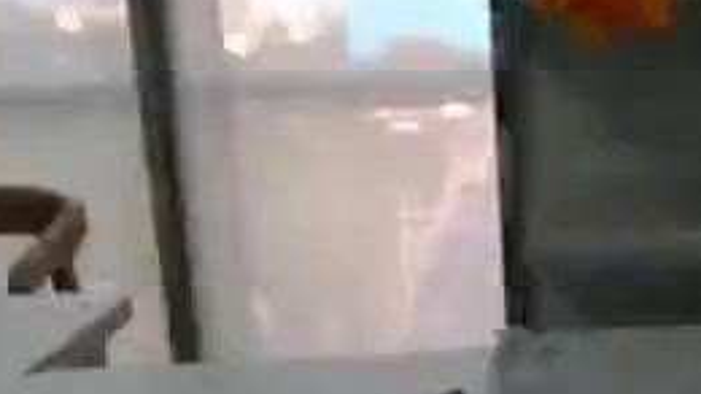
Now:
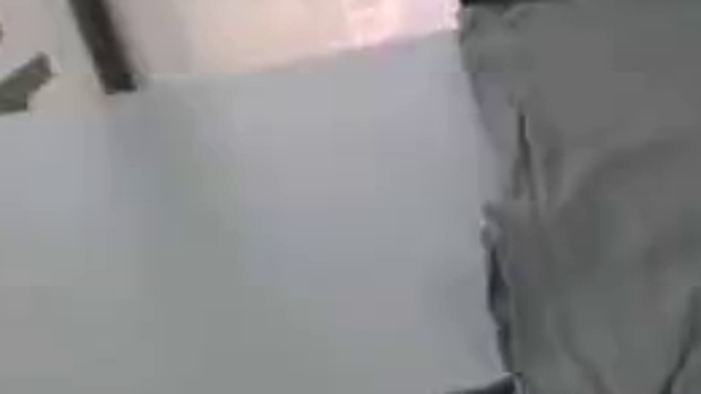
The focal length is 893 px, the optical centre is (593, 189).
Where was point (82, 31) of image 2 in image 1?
[157, 230]
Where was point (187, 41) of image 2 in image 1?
[250, 251]
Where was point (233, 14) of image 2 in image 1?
[297, 233]
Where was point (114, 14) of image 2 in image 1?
[190, 219]
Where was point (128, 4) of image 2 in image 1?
[204, 211]
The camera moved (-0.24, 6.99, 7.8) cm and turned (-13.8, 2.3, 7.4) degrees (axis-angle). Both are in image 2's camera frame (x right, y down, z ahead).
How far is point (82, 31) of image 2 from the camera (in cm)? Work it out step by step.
In image 1: (157, 230)
Lens distortion: small
Corrected for the turn = (157, 230) rotated by (13.8, -2.3, -7.4) degrees = (102, 73)
Shift in y = 73 - 31 = 42 px
Pixels from centre = 73 - 189 = -116 px
Depth = (focal length × move down - pixels from centre × move ahead) / shift = (893 × 6.99 - (-116) × 7.8) / 42 = (6242.07 - (-904.8)) / 42 = 7146.87 / 42 = 170.2 cm
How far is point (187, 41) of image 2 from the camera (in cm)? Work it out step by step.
In image 1: (250, 251)
Lens distortion: small
Corrected for the turn = (250, 251) rotated by (13.8, -2.3, -7.4) degrees = (203, 82)
Shift in y = 82 - 41 = 41 px
Pixels from centre = 82 - 189 = -107 px
Depth = (focal length × move down - pixels from centre × move ahead) / shift = (893 × 6.99 - (-107) × 7.8) / 41 = (6242.07 - (-834.6)) / 41 = 7076.67 / 41 = 172.6 cm
